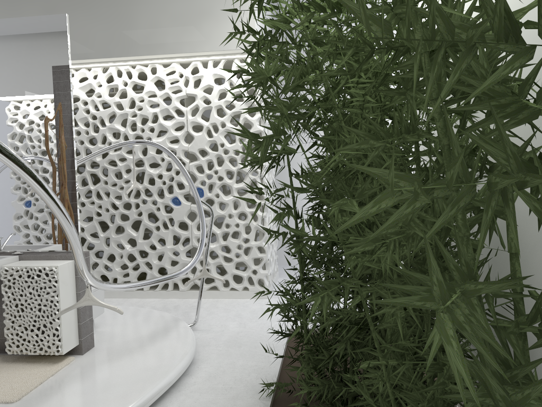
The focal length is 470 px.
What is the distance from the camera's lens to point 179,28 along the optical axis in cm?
565

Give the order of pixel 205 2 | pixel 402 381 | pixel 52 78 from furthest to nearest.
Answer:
pixel 205 2
pixel 52 78
pixel 402 381

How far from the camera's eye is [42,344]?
3.72 m

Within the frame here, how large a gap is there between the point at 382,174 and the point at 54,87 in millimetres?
3979

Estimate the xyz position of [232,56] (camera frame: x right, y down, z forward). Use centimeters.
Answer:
(-49, -186, 595)

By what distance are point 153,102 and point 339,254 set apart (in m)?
3.79

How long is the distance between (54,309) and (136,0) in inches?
152

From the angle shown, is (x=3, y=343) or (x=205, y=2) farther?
(x=205, y=2)

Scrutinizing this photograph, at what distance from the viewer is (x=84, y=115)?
6294mm

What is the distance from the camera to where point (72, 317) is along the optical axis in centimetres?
384

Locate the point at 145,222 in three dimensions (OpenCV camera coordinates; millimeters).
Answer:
(-1675, 251, 6280)

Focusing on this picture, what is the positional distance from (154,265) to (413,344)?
537cm

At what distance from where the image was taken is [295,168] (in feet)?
27.1

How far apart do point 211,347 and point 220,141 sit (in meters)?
2.73

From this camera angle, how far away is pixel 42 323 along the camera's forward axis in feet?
12.1

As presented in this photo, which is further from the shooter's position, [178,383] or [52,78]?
[52,78]

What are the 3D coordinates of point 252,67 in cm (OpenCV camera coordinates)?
(-5, -39, 134)

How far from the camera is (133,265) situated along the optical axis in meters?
6.34

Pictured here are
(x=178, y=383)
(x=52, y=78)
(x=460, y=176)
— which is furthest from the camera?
(x=52, y=78)

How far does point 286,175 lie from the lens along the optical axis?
828 cm

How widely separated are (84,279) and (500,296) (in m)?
2.60

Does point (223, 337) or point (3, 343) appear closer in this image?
point (3, 343)

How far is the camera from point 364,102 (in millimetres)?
1650
